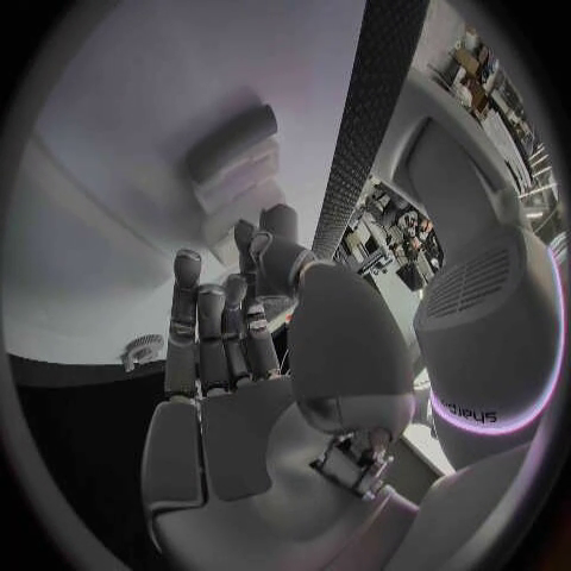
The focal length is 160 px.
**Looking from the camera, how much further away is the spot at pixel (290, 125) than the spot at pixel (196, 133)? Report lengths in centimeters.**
about 2.5 cm

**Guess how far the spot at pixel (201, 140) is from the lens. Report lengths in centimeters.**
about 6.7 cm

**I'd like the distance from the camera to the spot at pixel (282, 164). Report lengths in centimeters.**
about 11.2 cm

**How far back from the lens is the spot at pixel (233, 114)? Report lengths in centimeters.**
about 6.6 cm

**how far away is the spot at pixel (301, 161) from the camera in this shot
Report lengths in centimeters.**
about 11.9 cm

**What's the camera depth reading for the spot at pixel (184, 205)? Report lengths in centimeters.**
about 9.2 cm

